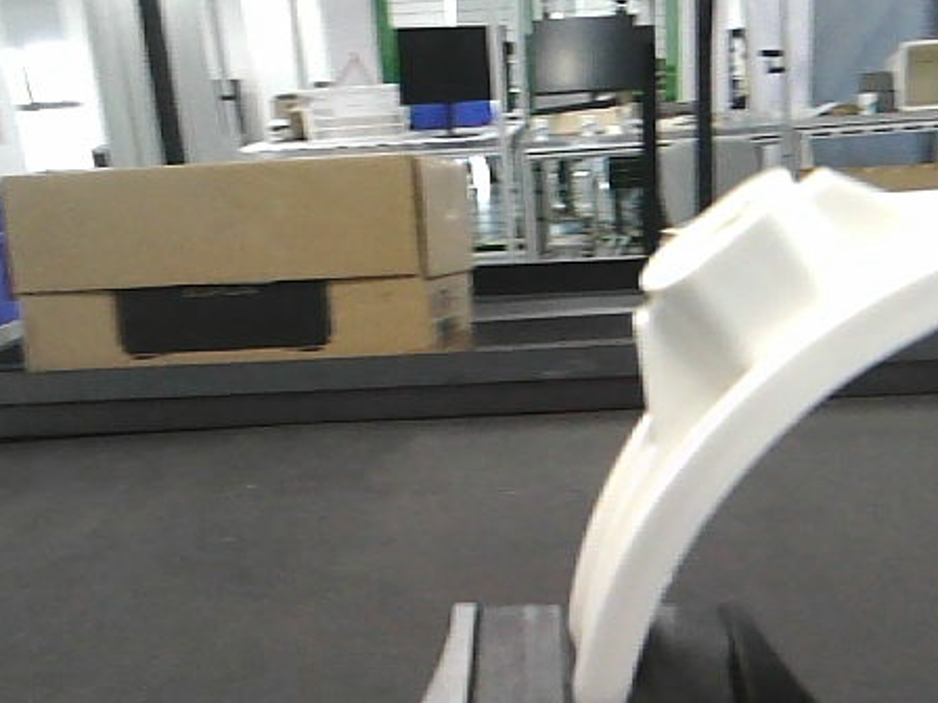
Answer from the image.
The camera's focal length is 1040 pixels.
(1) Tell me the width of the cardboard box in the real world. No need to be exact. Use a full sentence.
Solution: Width-wise, the cardboard box comes in at 22 cm.
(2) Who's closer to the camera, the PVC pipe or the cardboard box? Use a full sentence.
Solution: For the PVC pipe versus the cardboard box, closer to the camera is the PVC pipe.
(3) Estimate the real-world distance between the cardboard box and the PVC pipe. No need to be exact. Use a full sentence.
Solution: The straight-line distance between the cardboard box and the PVC pipe is 115 cm.
